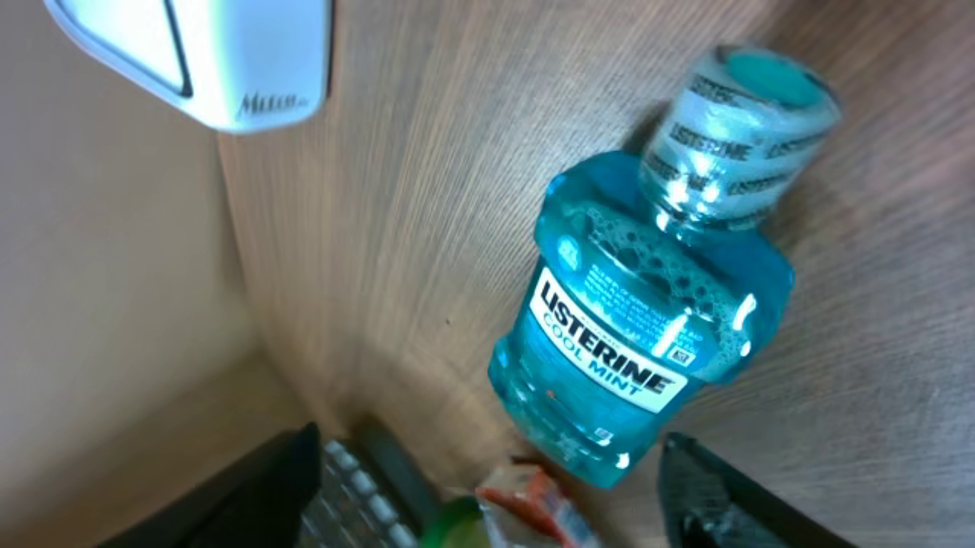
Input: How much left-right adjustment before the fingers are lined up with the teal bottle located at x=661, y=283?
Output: 0.046 m to the right
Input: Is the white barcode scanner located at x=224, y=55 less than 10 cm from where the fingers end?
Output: no
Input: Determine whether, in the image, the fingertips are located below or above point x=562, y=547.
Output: above
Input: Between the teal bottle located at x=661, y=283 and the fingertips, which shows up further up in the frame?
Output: the teal bottle located at x=661, y=283
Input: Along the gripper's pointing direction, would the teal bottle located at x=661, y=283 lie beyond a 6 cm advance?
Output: no
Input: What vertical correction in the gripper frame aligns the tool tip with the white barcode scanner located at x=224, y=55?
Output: 0.069 m up
